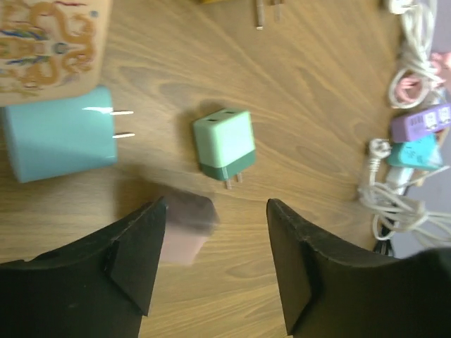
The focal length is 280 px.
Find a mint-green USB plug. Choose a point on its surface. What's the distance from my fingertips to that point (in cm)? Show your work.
Where the fingertips would meet: at (216, 203), depth ≈ 14.9 cm
Mint-green USB plug: at (223, 133), depth ≈ 19.4 cm
Ahead = object depth - fingertip depth = 19.4 - 14.9 = 4.5 cm
Right of the fingertips ≈ 0.3 cm
Down from the fingertips ≈ -4.4 cm
Distance = √(ahead² + right² + down²) = √(4.5² + 0.3² + (-4.4)²) = 6.3 cm
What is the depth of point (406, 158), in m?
0.562
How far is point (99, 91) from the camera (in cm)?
12.7
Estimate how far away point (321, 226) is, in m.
0.099
